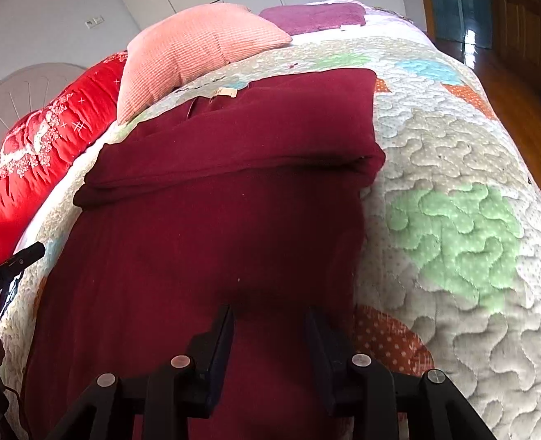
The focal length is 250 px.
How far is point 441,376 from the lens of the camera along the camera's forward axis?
57 millimetres

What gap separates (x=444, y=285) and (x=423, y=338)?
0.104 ft

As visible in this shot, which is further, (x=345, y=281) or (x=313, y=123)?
(x=313, y=123)

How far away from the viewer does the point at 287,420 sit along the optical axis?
85mm

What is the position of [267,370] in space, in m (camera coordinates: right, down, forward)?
(-0.001, 0.070, 0.104)

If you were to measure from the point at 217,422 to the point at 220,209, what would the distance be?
141mm

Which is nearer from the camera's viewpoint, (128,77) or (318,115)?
(318,115)

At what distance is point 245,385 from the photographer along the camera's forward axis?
0.327 ft

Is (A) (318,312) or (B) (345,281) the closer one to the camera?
(A) (318,312)

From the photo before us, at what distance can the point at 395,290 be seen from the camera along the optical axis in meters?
0.12

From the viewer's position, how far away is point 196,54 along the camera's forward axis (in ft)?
1.40

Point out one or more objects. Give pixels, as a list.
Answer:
- wooden floor [530,122]

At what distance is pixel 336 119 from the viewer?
18.2 cm

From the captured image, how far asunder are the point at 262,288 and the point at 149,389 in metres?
0.09

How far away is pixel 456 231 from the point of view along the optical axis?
12.2 centimetres

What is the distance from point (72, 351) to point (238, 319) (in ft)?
0.54

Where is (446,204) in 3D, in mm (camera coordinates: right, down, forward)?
(113, -13, 134)

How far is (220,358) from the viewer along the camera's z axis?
7.9 cm
